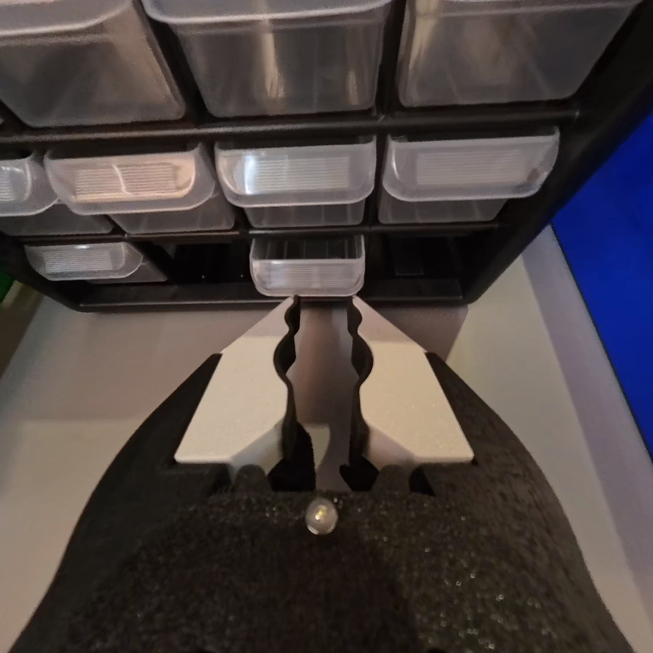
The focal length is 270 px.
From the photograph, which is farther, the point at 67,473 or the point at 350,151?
the point at 67,473

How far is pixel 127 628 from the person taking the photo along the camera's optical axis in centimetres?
3.8

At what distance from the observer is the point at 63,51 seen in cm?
7.2

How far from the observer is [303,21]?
0.216 feet

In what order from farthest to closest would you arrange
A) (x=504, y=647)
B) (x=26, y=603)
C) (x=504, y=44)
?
(x=26, y=603), (x=504, y=44), (x=504, y=647)

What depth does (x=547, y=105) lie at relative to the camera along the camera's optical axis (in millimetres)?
84

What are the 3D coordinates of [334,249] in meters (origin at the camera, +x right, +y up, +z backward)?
(0.004, 0.037, -0.132)

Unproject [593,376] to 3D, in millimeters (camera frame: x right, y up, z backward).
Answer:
(158, -29, -162)

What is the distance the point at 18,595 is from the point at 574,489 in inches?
10.93

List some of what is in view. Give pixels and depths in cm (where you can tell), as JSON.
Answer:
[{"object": "blue plastic bin", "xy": [611, 268], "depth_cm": 15.9}, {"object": "black plastic drawer cabinet", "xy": [491, 262], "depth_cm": 13.6}, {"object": "small clear plastic drawer", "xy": [306, 270]}]

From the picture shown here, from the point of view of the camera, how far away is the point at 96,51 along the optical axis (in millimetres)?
72

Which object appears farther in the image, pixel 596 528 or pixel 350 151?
pixel 596 528

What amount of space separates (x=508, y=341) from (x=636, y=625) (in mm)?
133

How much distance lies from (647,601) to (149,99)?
27.5cm

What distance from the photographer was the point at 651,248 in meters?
0.14

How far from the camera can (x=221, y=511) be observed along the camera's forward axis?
1.97 inches

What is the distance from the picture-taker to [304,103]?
8.4 cm
